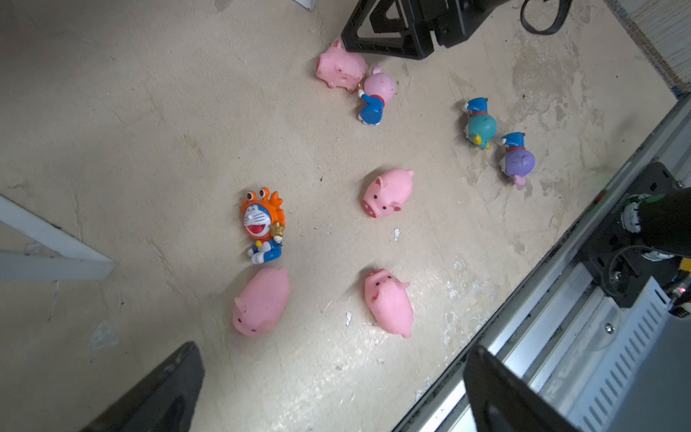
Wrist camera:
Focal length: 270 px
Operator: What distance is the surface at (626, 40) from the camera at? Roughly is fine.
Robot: Relative to the camera, the surface at (626, 40) sits at a depth of 41 centimeters.
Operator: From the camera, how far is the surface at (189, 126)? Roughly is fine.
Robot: The surface at (189, 126) appears at a camera distance of 21 centimeters.
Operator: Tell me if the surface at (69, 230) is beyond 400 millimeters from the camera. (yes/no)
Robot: No
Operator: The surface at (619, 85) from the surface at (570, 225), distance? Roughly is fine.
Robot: The 3D distance between the surface at (619, 85) and the surface at (570, 225) comes to 24 centimeters.
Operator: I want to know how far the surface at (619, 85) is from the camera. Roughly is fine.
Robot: The surface at (619, 85) appears at a camera distance of 38 centimeters.
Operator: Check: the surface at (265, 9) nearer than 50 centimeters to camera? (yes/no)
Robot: Yes
